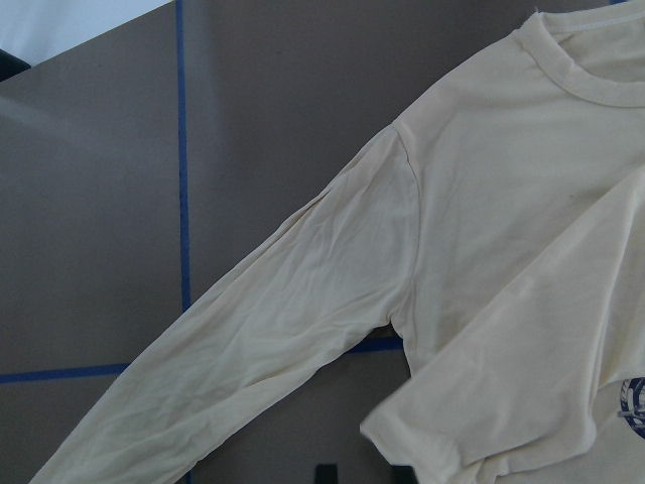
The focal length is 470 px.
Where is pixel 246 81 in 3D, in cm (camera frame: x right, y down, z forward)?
(-7.7, -15.9, 46.5)

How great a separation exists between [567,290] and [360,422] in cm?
17.8

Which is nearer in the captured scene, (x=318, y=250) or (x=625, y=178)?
(x=625, y=178)

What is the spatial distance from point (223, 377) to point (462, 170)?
0.266m

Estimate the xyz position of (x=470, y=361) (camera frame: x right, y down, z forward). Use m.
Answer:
(0.101, 0.083, 0.321)

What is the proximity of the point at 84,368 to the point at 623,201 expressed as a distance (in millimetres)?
508

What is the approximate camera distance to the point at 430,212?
36.3 centimetres

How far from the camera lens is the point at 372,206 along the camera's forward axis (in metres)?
0.385

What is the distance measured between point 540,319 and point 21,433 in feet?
1.768

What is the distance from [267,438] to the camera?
1.268 feet

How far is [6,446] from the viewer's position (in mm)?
514

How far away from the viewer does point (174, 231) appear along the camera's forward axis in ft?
1.537

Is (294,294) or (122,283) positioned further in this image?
(122,283)

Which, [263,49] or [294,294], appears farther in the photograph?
[263,49]

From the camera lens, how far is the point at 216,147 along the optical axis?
18.33 inches

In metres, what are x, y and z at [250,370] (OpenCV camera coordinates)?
(-0.063, 0.112, 0.400)

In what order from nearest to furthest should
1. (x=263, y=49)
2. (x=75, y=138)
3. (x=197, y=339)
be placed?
(x=197, y=339), (x=263, y=49), (x=75, y=138)

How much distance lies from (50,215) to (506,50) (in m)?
0.517

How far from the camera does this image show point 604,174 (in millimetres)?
318

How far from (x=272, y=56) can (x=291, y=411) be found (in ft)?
1.083

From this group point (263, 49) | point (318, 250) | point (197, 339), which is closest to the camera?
point (318, 250)

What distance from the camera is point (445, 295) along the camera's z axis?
0.347 metres

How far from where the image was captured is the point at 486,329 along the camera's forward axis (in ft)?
1.059
